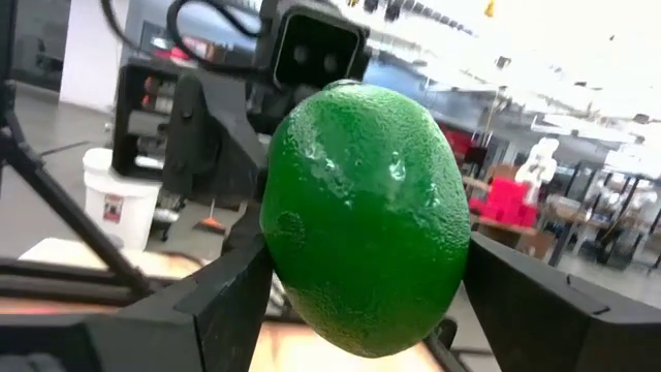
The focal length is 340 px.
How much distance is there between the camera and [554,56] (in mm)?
4492

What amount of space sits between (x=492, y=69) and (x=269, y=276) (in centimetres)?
546.0

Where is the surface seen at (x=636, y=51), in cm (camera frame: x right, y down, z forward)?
(375.5, -168.3, 407.5)

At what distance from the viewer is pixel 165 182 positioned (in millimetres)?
161

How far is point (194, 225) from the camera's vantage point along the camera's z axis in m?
2.854

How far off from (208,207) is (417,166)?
11.506 ft

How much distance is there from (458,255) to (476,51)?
17.604ft

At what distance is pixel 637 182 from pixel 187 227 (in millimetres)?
5645

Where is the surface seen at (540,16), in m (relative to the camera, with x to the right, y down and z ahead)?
(2.661, -2.189, 4.208)

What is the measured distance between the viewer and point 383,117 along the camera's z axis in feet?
0.283

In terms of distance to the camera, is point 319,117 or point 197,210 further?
point 197,210

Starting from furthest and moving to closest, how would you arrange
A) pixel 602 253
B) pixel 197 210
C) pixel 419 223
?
pixel 602 253
pixel 197 210
pixel 419 223

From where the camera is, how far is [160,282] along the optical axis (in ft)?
1.806

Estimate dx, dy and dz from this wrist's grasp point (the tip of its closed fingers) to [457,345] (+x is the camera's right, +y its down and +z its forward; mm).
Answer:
(828, 1040, 2112)

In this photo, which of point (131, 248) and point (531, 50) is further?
point (531, 50)

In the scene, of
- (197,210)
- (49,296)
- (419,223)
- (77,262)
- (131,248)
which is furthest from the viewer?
(197,210)

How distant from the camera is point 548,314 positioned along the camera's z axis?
6.6 centimetres

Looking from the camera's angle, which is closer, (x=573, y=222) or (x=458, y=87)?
(x=573, y=222)

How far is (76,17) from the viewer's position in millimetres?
4463

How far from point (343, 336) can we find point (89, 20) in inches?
233.89

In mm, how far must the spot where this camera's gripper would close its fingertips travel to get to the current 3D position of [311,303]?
27

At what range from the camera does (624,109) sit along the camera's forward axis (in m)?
4.575

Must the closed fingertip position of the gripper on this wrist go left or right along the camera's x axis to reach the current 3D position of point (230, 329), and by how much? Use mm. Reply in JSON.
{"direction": "left", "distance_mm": 33}

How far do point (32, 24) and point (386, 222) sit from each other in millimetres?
6376

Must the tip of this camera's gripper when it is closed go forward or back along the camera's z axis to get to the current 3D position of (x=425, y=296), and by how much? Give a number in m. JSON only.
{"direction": "back", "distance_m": 0.024}

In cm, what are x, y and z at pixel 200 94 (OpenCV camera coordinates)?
(-6.0, -4.3, 15.2)

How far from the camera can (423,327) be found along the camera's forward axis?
0.090m
